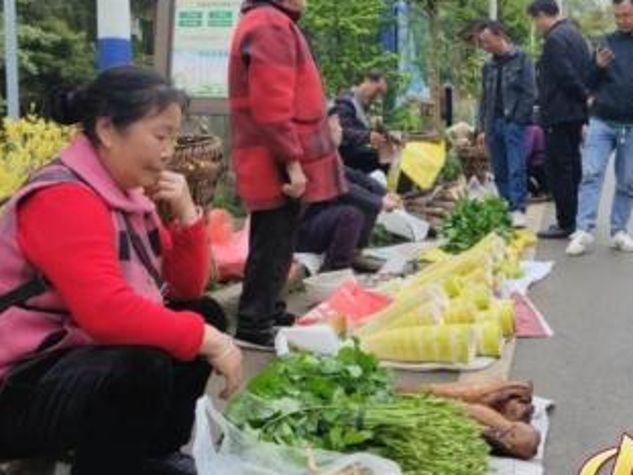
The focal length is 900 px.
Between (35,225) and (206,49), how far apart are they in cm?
374

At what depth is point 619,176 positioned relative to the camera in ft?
22.5

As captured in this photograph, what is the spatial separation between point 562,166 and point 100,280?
5.92 meters

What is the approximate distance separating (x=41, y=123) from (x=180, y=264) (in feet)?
4.43

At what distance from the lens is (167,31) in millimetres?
5970

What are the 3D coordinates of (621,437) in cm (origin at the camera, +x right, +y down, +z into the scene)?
(115, 75, 335)

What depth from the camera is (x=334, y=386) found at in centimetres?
291

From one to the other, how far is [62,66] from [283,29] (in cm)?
1154

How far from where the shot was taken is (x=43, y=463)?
2.61 meters

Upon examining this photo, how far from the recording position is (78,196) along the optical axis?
2346mm

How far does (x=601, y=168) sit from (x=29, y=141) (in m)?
4.53

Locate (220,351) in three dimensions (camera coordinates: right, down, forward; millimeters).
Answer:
(-258, 309, 2492)

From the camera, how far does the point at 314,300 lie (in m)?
5.55

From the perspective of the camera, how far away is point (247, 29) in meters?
4.04

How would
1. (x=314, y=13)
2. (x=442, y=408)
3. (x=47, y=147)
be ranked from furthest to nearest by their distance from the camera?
(x=314, y=13), (x=47, y=147), (x=442, y=408)

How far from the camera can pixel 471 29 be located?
30.7 ft

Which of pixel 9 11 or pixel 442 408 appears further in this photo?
pixel 9 11

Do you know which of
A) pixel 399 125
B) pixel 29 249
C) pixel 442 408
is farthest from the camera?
pixel 399 125

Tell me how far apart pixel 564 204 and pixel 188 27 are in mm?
3577

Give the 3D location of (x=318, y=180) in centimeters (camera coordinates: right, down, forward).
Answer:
(1, -28, 445)

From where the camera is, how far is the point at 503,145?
8.44 meters

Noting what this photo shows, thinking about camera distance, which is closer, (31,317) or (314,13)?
(31,317)

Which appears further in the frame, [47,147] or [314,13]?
[314,13]
